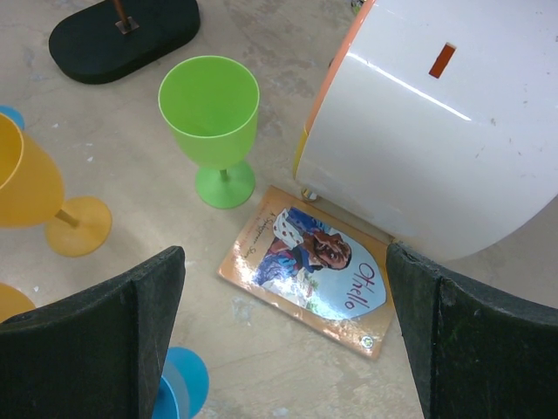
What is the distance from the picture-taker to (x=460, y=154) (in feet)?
0.743

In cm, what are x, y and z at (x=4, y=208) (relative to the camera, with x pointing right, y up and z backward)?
(-21.3, 0.5, -25.7)

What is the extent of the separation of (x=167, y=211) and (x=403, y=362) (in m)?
0.325

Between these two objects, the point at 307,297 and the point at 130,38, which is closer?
the point at 307,297

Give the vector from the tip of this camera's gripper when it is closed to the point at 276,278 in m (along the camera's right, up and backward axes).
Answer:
(-0.008, -0.058, -0.242)

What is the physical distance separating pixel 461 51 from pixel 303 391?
33.8 cm

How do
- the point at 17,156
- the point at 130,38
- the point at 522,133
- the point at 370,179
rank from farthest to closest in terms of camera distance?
the point at 130,38 → the point at 17,156 → the point at 370,179 → the point at 522,133

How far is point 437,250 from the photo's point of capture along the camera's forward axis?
311 mm

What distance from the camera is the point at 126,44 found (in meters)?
0.475

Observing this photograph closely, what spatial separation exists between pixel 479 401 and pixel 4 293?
0.924 feet

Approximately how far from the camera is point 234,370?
0.363m

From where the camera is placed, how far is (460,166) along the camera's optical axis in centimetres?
23.0

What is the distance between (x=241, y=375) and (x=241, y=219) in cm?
17.6

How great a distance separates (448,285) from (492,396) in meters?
0.028

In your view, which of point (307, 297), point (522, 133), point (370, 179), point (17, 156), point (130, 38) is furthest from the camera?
point (130, 38)

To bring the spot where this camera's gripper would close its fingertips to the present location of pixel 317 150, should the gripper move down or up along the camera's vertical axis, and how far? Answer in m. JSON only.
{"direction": "up", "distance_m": 0.067}

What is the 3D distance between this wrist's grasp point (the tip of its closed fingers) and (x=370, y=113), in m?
0.133

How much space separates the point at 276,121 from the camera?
47.3 cm

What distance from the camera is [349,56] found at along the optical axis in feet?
0.728

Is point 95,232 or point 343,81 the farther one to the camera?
point 95,232

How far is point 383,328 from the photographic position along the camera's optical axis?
0.381 m

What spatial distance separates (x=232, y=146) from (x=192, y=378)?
0.245 metres

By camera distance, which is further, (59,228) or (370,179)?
(59,228)

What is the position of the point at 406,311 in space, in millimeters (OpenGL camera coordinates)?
(45, -36, -126)

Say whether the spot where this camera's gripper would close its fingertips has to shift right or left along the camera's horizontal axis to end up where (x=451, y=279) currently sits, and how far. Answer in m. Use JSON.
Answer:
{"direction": "right", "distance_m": 0.049}

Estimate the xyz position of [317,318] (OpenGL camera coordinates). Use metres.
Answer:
(0.037, -0.115, -0.380)

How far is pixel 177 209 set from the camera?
42.0 cm
